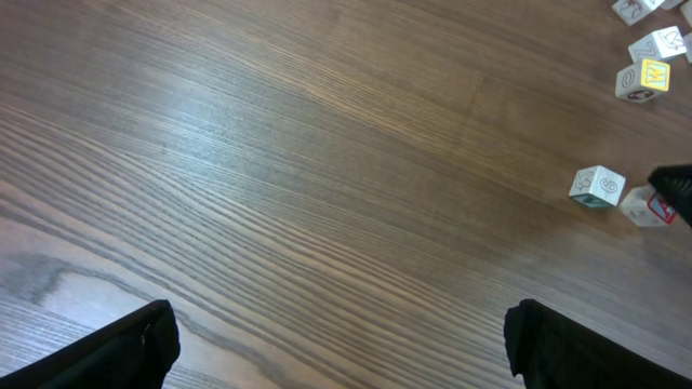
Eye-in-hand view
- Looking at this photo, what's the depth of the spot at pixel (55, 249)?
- Approximately 0.310m
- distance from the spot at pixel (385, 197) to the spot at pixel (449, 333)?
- Approximately 0.141m
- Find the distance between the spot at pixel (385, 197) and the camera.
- Approximately 0.339m
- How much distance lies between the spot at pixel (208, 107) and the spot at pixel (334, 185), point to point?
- Approximately 0.143m
